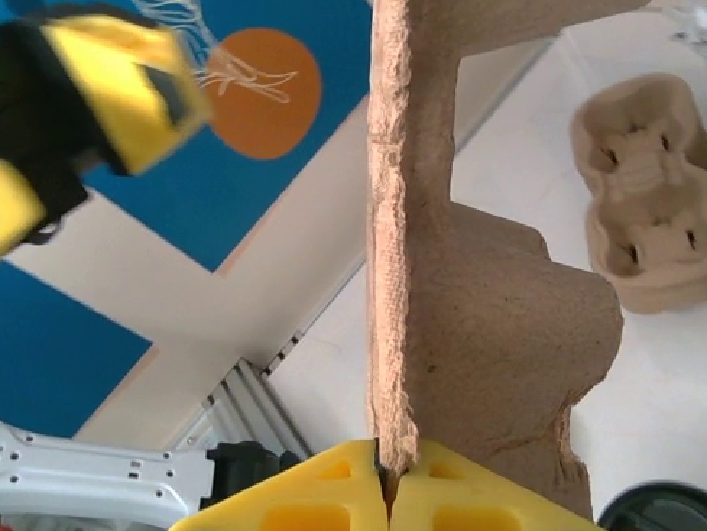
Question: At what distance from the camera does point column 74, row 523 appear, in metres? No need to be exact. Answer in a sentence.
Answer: In camera coordinates, point column 74, row 523 has a depth of 0.88 m.

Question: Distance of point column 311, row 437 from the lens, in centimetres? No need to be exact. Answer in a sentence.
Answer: From the lens, point column 311, row 437 is about 68 cm away.

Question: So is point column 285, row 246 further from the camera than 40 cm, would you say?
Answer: yep

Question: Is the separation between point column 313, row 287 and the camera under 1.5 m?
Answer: yep

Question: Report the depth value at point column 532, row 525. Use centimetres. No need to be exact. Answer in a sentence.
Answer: The z-distance from the camera to point column 532, row 525 is 6 cm.

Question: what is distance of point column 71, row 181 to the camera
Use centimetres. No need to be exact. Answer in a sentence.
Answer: The range from the camera to point column 71, row 181 is 23 cm.

